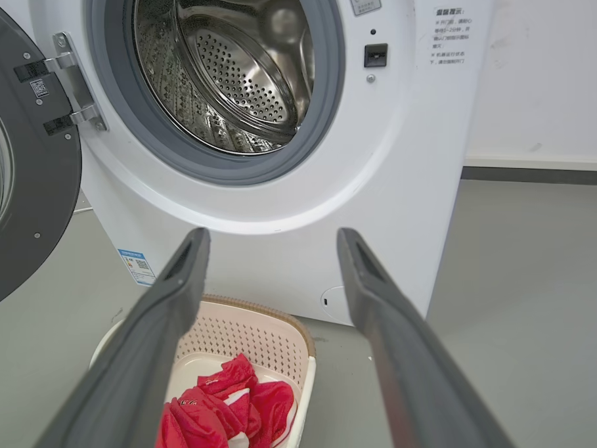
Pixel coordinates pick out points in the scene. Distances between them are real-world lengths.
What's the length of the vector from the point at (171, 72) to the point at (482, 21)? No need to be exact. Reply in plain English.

I get 66 cm.

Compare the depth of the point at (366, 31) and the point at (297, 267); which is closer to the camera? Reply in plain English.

the point at (366, 31)

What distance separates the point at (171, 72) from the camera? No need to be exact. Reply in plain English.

It's about 73 cm away.

